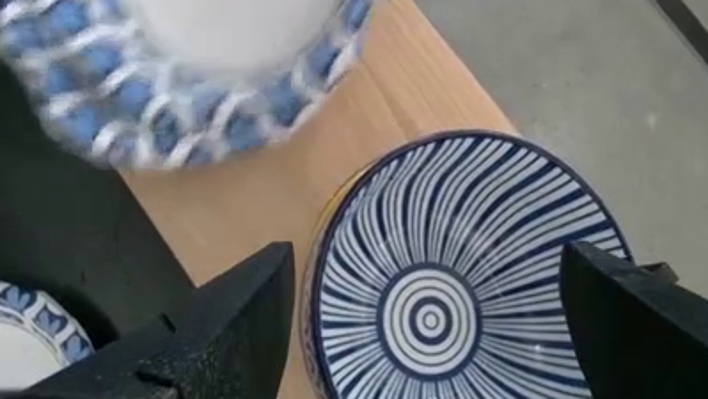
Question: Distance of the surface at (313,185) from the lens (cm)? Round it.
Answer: The depth is 32 centimeters.

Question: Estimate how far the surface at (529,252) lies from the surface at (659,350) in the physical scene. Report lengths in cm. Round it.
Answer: It comes to 15 centimeters.

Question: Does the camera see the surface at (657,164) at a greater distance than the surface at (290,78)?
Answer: Yes

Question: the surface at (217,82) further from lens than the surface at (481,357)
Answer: Yes

